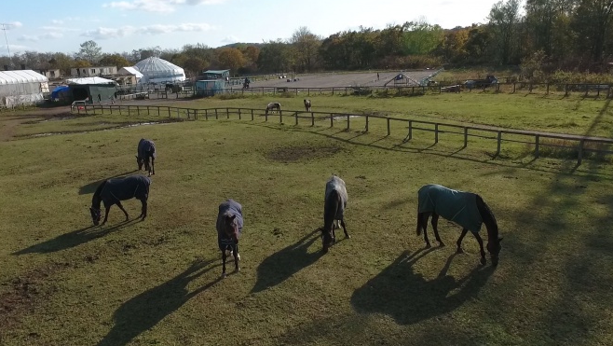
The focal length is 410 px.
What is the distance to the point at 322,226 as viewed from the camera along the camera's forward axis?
32.6 ft

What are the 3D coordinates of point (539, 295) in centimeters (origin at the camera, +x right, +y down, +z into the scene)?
(379, 198, 677)

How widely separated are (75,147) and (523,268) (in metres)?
20.4

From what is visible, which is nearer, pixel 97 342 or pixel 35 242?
pixel 97 342

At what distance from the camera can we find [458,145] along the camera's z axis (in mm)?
16583

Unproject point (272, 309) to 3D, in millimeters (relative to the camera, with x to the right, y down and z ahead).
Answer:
(-557, 2221, 6773)

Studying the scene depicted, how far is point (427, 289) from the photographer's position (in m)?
7.14

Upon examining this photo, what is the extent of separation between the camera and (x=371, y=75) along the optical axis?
229 ft

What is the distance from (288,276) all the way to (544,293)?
14.2 feet

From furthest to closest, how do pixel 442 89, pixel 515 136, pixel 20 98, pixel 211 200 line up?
1. pixel 20 98
2. pixel 442 89
3. pixel 515 136
4. pixel 211 200

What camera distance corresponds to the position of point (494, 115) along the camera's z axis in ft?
77.3

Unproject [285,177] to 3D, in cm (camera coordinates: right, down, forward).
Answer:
(-71, 15, 1386)

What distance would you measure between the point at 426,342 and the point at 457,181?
25.0 ft

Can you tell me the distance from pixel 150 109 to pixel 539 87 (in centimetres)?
3307

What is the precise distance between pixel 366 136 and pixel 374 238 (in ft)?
34.8

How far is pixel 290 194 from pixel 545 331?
752cm

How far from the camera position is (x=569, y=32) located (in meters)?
56.3

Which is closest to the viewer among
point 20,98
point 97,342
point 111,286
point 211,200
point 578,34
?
point 97,342

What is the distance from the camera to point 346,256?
842cm

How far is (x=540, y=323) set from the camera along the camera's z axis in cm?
612

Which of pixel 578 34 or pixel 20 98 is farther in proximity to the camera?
pixel 578 34

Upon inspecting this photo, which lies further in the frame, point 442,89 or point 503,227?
point 442,89

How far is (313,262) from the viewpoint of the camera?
824cm
